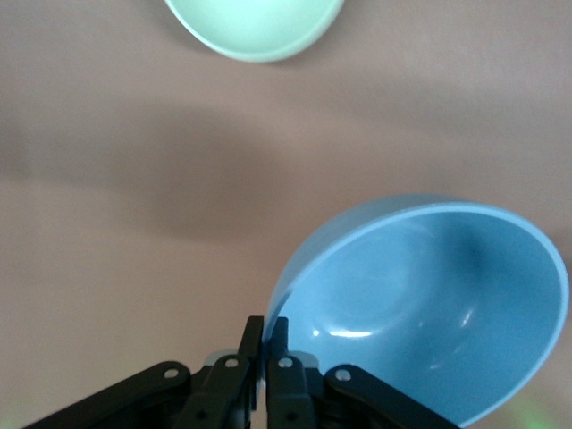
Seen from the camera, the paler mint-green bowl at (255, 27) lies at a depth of 27.7 cm.
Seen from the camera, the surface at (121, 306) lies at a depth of 41.7 cm.
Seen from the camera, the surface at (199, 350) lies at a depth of 46.0 cm.
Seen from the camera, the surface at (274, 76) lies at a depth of 31.4 cm.
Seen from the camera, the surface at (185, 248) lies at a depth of 38.8 cm.
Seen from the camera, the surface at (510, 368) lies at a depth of 16.5 cm.
